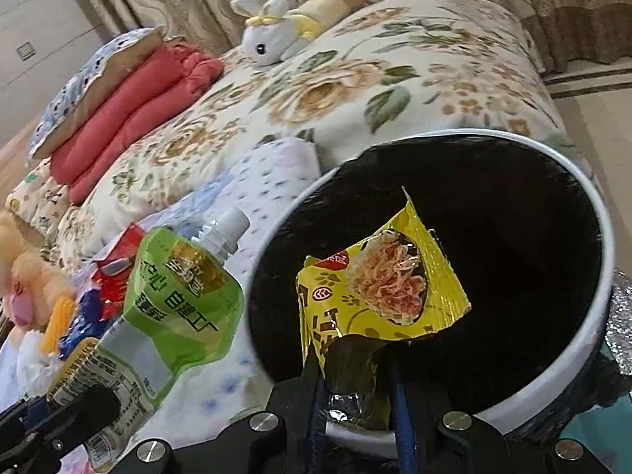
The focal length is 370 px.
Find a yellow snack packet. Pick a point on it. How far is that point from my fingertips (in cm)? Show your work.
Where the fingertips would meet: pixel (358, 357), depth: about 12.9 cm
Yellow snack packet: pixel (392, 287), depth: about 10.4 cm
Forward = object depth - fingertip depth = 10.4 - 12.9 = -2.5 cm
Right of the fingertips: about 0.9 cm
Down from the fingertips: about -2.7 cm
Total distance = sqrt(forward^2 + right^2 + down^2) = sqrt((-2.5)^2 + 0.9^2 + (-2.7)^2) = 3.8 cm
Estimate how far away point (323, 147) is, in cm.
45.7
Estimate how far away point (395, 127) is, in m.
0.411
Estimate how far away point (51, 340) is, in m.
0.315
